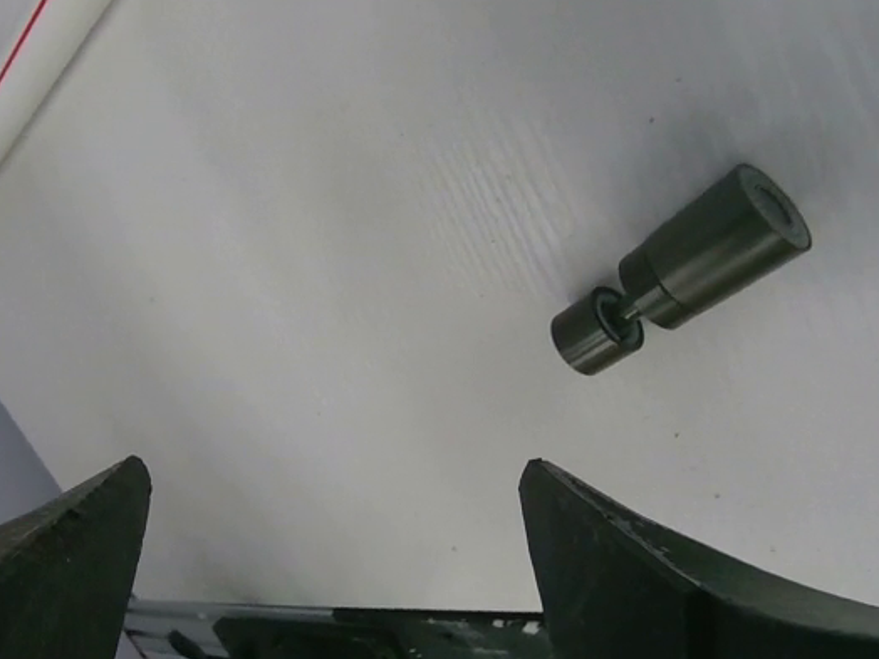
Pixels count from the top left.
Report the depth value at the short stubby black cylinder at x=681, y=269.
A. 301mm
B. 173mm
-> B
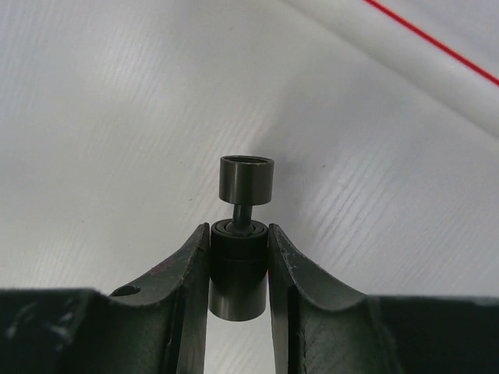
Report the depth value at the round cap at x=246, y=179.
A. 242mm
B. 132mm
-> B
